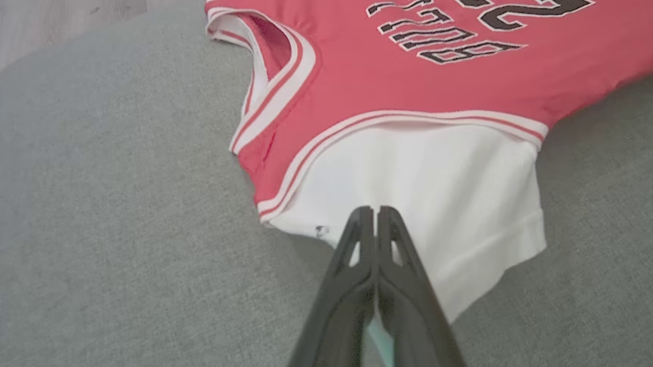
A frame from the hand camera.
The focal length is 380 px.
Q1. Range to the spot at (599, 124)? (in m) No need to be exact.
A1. From the lens, the spot at (599, 124) is about 0.22 m away.

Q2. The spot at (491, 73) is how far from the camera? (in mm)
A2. From where the picture was taken, the spot at (491, 73) is about 228 mm away.

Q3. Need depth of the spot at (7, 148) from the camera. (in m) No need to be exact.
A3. The distance from the camera to the spot at (7, 148) is 0.30 m.

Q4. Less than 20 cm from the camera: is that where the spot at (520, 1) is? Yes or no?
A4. No

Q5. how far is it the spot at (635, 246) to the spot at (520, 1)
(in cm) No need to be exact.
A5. From the spot at (635, 246) to the spot at (520, 1) it is 21 cm.

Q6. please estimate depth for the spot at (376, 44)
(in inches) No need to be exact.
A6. The spot at (376, 44) sits 11 in from the camera.

